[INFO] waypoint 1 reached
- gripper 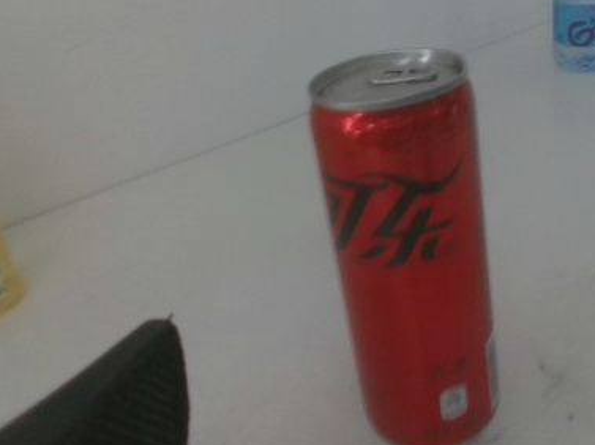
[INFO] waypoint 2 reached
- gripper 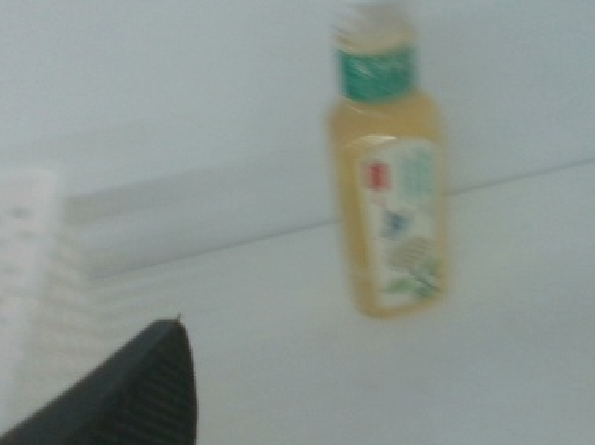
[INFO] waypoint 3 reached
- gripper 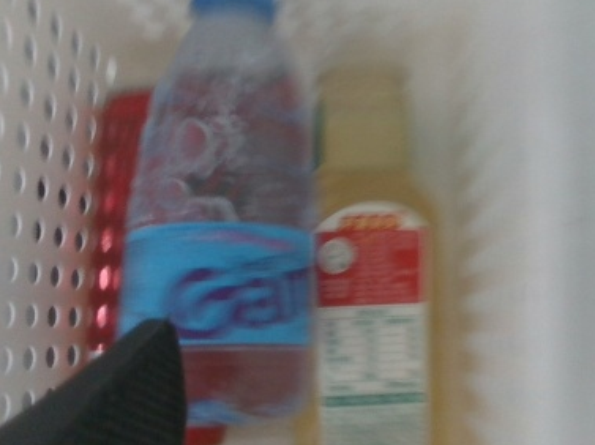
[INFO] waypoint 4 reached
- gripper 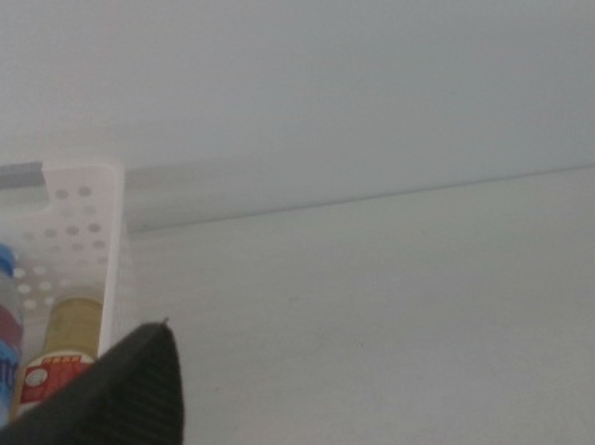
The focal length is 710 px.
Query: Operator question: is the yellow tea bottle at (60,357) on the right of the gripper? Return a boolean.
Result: false
